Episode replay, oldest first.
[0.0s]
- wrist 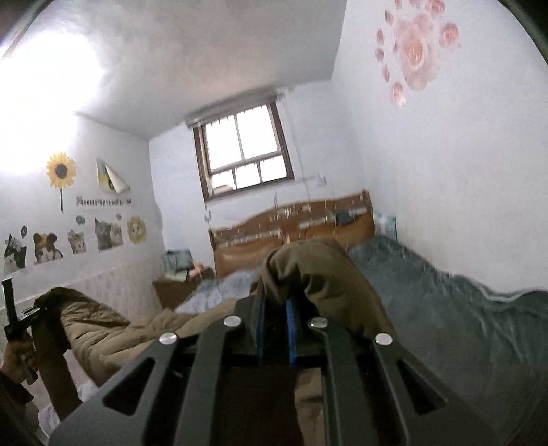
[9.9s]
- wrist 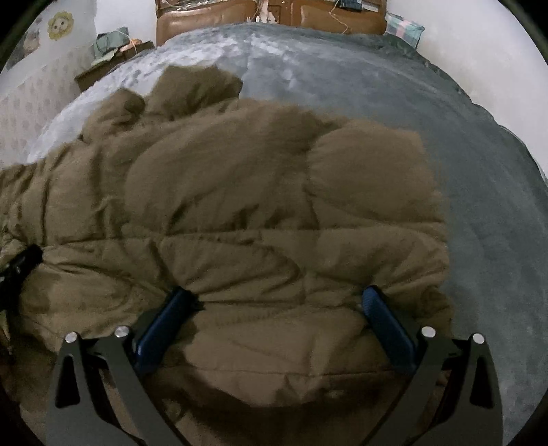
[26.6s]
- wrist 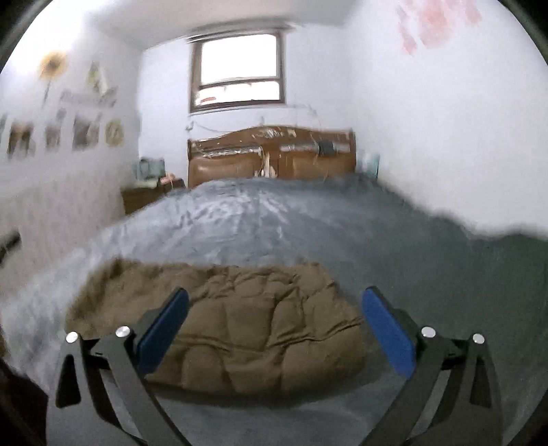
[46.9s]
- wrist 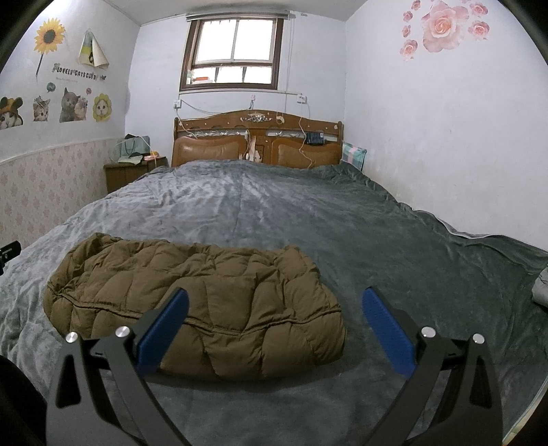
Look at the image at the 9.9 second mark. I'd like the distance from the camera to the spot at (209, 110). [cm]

16 cm

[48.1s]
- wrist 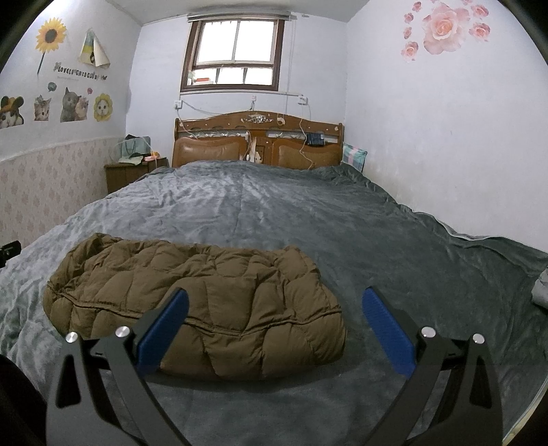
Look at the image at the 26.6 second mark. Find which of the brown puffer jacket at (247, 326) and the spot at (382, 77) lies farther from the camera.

the spot at (382, 77)

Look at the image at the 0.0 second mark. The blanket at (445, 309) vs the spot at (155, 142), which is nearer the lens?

the blanket at (445, 309)

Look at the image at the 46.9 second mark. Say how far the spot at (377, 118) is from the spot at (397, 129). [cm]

32 cm

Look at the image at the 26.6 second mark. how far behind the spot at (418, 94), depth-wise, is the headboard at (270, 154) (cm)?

117 cm

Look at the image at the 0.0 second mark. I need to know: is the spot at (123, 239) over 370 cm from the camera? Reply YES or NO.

NO

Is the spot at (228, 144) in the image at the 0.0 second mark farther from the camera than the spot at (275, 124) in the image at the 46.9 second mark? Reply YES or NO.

YES

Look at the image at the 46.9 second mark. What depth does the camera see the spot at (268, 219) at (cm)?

81 cm

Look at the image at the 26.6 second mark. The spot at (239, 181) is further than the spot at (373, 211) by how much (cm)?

74 cm

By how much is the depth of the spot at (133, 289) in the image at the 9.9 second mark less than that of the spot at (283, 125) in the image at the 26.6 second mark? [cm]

194 cm

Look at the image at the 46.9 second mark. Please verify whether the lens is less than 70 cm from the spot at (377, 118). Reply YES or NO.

NO

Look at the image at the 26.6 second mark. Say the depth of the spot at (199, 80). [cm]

190 cm

